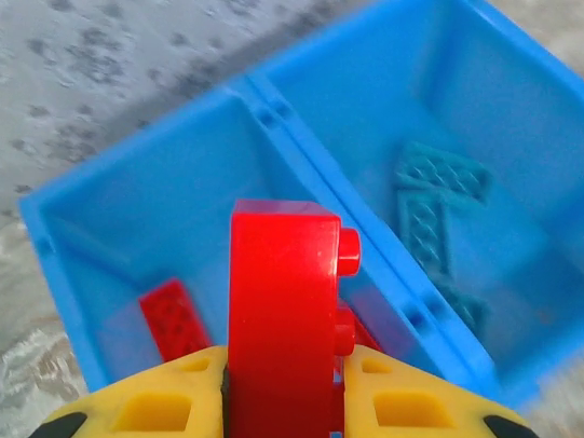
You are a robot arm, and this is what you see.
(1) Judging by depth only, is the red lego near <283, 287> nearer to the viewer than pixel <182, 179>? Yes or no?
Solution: yes
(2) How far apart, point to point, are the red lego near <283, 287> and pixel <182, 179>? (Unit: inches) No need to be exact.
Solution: 9
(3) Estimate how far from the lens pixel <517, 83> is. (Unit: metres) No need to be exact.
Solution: 0.26
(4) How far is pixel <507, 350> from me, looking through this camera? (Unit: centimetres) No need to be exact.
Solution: 29
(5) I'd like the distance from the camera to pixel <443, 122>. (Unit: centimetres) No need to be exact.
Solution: 35
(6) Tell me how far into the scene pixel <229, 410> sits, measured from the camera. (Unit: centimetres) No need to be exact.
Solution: 7
